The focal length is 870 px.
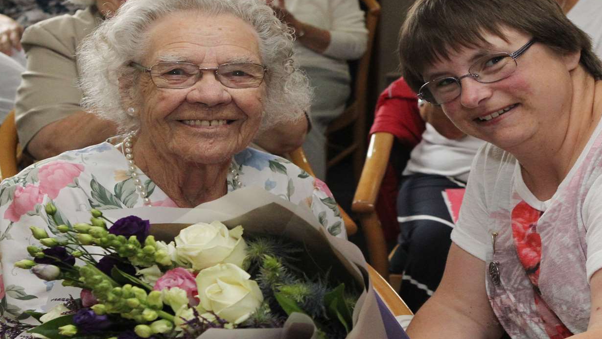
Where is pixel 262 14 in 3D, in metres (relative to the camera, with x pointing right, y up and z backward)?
(-0.07, 0.27, -1.51)

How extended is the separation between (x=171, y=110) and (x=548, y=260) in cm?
64

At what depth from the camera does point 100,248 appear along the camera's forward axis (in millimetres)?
1237

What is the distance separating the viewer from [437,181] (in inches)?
96.6

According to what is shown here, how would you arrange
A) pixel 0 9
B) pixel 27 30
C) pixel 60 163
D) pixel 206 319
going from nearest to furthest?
pixel 206 319, pixel 60 163, pixel 27 30, pixel 0 9

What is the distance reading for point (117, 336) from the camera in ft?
2.88

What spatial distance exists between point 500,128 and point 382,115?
1.24m

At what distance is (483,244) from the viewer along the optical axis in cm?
145

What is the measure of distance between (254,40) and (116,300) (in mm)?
713

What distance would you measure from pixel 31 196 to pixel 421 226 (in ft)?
3.82

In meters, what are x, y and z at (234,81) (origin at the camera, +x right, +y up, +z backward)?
(-0.11, 0.14, -1.44)

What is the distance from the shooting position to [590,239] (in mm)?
1141

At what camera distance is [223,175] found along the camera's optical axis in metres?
1.55

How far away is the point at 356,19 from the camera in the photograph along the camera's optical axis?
352 centimetres

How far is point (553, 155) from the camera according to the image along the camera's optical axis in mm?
1285

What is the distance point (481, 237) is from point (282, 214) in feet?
1.91

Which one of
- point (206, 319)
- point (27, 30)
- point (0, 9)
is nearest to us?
point (206, 319)

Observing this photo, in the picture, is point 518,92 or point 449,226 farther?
point 449,226

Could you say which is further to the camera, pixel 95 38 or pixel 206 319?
pixel 95 38

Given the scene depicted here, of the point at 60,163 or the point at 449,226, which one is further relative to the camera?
the point at 449,226

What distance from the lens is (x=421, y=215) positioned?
2.31m

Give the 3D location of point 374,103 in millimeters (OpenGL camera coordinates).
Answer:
(391, 354, -4631)

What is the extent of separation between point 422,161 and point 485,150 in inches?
40.4
